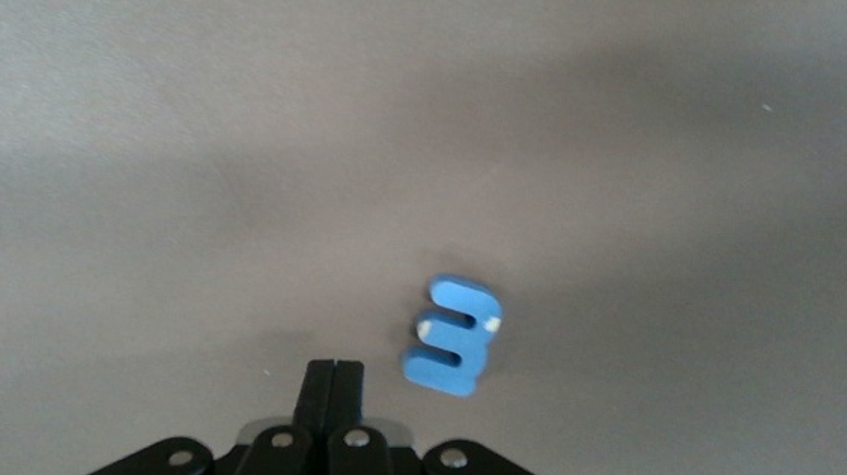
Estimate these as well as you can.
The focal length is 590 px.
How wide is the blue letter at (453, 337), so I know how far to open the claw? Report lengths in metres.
0.025m
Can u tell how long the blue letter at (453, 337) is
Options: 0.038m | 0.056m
0.038m
